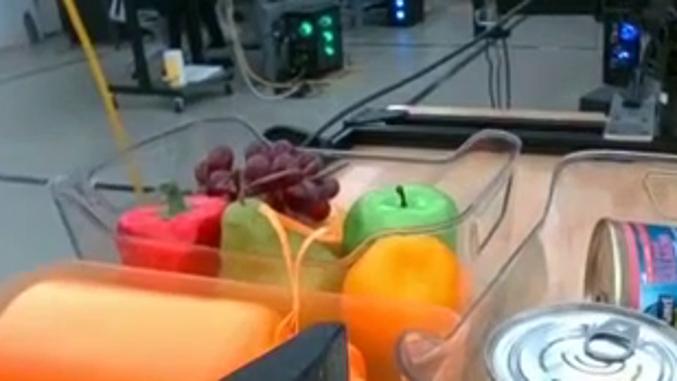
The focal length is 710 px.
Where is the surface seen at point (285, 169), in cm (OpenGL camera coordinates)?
(-2.9, 1.2, -43.9)

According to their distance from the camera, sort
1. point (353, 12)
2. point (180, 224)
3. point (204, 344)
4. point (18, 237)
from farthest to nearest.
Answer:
1. point (353, 12)
2. point (18, 237)
3. point (180, 224)
4. point (204, 344)

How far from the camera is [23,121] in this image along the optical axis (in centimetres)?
442.9

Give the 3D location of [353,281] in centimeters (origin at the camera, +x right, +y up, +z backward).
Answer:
(0.9, -4.7, -37.0)

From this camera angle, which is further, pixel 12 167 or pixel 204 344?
pixel 12 167

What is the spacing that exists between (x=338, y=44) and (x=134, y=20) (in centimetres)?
120.5

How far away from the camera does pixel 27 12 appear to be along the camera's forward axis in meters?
5.792

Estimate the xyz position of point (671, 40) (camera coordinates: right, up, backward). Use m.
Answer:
(0.314, 0.143, -0.634)

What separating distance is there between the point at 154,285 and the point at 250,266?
0.055 m

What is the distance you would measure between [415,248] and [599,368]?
0.430ft

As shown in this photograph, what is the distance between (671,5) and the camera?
484mm

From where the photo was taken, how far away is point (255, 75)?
4.654 metres

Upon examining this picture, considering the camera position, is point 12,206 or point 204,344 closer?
point 204,344

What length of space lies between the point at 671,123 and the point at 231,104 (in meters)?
3.822

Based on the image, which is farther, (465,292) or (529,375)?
(465,292)

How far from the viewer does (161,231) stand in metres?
0.428

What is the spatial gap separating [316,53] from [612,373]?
4456mm

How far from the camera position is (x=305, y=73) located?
15.187ft

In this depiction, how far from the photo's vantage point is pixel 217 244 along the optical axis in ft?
1.433

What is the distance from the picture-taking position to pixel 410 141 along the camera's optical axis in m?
0.786

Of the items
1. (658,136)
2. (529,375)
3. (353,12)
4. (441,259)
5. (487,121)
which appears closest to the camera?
(529,375)

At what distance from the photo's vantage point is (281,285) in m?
0.367

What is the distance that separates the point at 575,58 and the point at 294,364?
12.932ft
